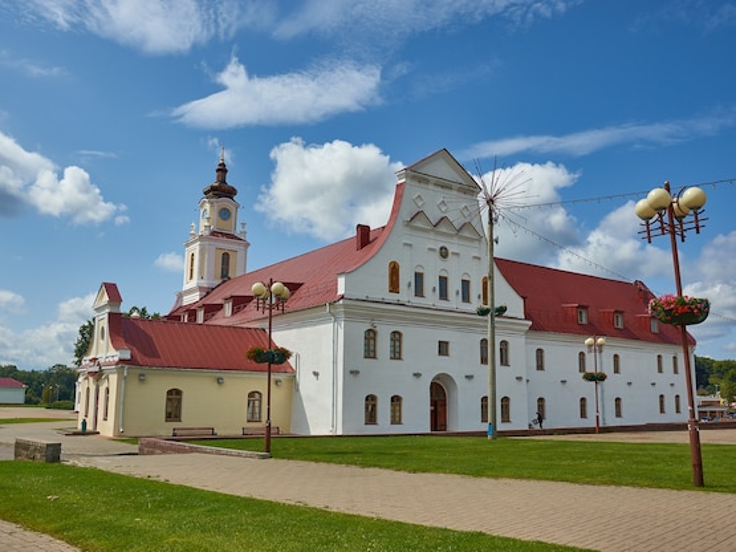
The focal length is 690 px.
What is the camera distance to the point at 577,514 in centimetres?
1053

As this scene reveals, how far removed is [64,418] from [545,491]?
52.9 m

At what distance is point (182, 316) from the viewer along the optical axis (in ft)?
179

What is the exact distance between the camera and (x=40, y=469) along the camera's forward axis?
53.9 ft

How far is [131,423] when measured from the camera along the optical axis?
1302 inches

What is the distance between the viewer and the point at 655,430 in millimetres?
44564

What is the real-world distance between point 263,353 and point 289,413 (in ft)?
47.0

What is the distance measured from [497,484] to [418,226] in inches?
982

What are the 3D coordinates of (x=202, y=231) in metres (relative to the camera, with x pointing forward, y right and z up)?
(58.66, -14.09, 3.78)

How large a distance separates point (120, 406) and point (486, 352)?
20353 mm

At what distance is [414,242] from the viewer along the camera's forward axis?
3814 centimetres

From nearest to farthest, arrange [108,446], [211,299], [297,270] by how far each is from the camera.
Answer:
[108,446], [297,270], [211,299]

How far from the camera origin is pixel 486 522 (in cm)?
1001

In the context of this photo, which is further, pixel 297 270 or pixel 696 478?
pixel 297 270

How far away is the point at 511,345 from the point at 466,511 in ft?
104

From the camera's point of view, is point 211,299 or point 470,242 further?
point 211,299

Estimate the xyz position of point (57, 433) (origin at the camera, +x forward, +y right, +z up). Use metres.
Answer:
(36.14, -16.27, -8.24)

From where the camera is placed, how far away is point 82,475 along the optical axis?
15317mm

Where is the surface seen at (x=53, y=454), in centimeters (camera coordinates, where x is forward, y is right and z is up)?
(1857, -847, -481)

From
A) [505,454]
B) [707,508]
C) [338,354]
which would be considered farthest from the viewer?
[338,354]

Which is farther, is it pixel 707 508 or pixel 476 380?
pixel 476 380

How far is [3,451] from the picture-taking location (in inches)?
938

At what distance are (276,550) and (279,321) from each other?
31986 mm
